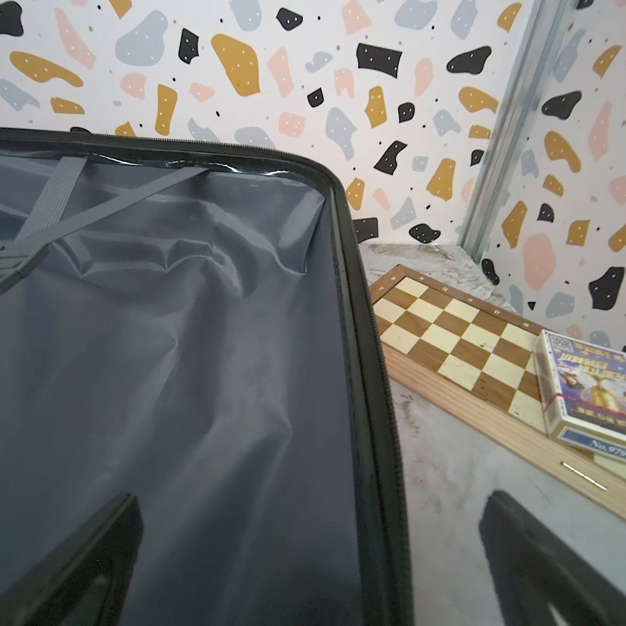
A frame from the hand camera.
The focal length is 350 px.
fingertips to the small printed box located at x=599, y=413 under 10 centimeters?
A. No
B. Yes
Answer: A
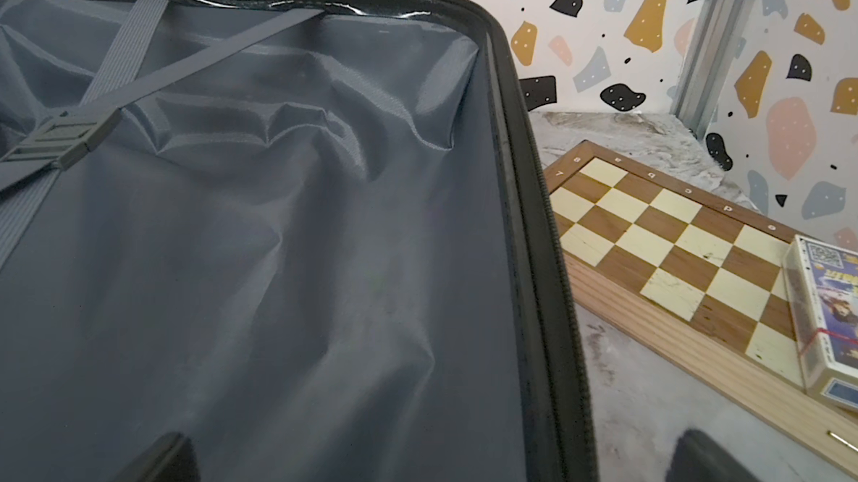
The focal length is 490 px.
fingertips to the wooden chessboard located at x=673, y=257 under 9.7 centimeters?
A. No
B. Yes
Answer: A
